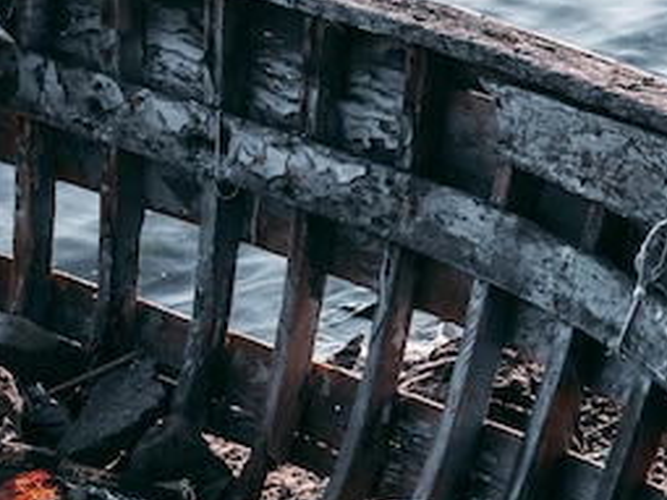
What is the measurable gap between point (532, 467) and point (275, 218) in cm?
129

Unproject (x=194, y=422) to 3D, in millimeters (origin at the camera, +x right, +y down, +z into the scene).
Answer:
(-443, 552, 6905)

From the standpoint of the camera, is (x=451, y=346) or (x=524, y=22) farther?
(x=524, y=22)

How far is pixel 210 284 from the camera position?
6.81m

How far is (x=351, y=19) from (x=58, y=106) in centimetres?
131

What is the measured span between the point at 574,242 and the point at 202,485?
156 cm

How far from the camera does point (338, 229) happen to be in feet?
21.8

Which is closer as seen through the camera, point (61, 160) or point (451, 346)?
point (61, 160)

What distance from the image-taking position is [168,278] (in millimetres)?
11101

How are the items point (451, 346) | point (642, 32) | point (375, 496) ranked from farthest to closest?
point (642, 32) > point (451, 346) > point (375, 496)

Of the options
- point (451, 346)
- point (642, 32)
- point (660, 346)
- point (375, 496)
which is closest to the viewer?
point (660, 346)

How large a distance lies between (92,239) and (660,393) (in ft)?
20.0

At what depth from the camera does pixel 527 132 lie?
19.2 ft

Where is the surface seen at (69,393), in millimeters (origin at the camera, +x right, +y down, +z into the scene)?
(-872, 475, 7110)

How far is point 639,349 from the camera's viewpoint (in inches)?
220

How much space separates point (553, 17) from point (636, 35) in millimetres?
547

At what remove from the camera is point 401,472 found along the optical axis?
21.5 feet

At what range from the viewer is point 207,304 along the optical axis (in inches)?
269

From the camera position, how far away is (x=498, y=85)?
19.3ft

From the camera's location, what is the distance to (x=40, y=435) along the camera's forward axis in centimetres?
694

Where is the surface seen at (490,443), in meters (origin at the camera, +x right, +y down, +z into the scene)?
(0.45, 0.56, 6.28)

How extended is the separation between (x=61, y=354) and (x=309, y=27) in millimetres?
1568

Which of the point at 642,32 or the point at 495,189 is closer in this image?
the point at 495,189
